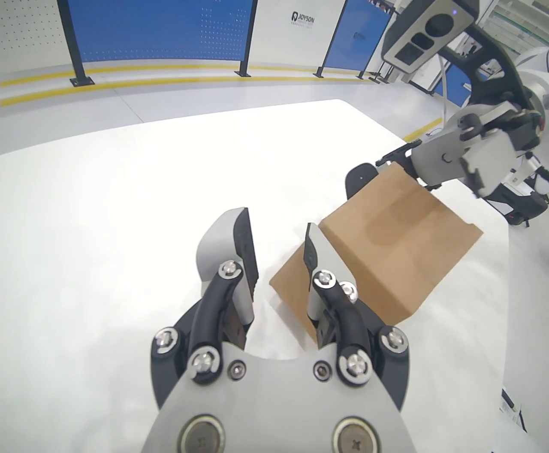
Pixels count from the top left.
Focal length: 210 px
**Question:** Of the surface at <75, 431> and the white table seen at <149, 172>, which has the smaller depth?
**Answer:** the surface at <75, 431>

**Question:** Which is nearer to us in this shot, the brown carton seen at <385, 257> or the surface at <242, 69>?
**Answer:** the brown carton seen at <385, 257>

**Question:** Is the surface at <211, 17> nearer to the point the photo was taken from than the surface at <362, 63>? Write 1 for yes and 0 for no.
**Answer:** 1

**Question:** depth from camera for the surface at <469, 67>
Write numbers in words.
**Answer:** sixteen centimetres

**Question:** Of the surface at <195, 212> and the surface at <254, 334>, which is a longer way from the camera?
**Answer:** the surface at <195, 212>

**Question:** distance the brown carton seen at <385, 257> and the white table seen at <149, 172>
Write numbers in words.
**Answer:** twenty-eight centimetres

